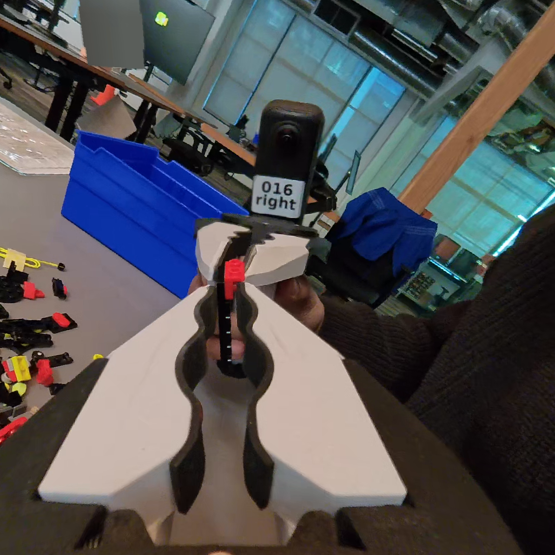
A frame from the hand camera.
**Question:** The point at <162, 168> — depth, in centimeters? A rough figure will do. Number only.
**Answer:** 61

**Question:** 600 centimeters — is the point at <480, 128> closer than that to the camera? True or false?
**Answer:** true

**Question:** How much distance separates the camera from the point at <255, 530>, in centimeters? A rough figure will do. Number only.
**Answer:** 23

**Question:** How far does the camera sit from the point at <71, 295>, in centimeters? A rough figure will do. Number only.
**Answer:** 32

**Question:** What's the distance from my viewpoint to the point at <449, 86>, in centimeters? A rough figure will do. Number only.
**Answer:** 476

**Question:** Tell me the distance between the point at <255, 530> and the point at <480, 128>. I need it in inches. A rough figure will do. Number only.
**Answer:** 119

